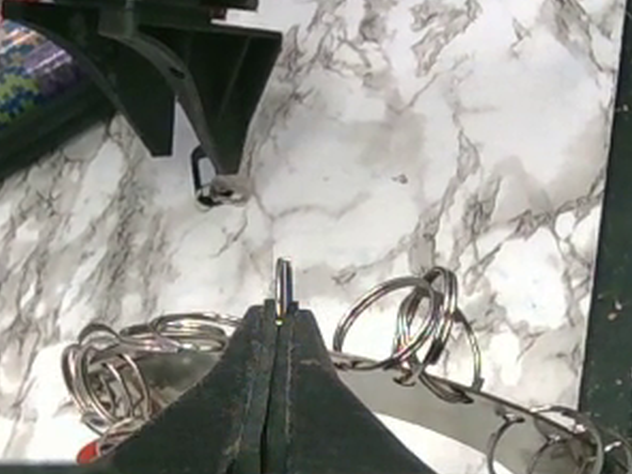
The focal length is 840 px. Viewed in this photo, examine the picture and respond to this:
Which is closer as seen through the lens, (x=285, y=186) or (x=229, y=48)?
(x=229, y=48)

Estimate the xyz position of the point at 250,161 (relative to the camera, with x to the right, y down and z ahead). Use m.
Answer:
(-0.039, -0.045, 0.495)

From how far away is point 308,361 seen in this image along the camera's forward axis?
116mm

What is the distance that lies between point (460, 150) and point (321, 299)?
0.119 m

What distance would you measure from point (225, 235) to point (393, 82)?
0.143 meters

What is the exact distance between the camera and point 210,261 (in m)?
0.459

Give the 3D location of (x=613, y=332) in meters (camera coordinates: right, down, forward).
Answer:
(0.141, 0.045, 0.396)

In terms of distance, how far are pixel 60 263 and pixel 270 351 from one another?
1.252 feet

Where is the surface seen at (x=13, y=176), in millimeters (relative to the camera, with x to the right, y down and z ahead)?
(-190, -38, 524)

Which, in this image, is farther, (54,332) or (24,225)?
(24,225)

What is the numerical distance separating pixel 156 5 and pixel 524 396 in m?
0.240

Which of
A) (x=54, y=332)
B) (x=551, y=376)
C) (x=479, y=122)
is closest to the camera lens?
(x=551, y=376)

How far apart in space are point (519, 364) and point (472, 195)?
102 mm

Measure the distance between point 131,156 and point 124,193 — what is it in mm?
28

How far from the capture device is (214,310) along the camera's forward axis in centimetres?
44.0

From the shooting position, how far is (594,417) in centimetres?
37.5

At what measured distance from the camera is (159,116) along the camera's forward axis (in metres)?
0.466

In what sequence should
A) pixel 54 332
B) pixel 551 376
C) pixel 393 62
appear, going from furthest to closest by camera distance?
pixel 393 62 → pixel 54 332 → pixel 551 376

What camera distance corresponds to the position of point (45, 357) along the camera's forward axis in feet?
1.451

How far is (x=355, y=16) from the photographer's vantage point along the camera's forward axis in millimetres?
552

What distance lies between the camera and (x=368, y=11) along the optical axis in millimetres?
552

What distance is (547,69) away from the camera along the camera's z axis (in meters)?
0.494

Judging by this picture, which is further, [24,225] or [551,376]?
[24,225]
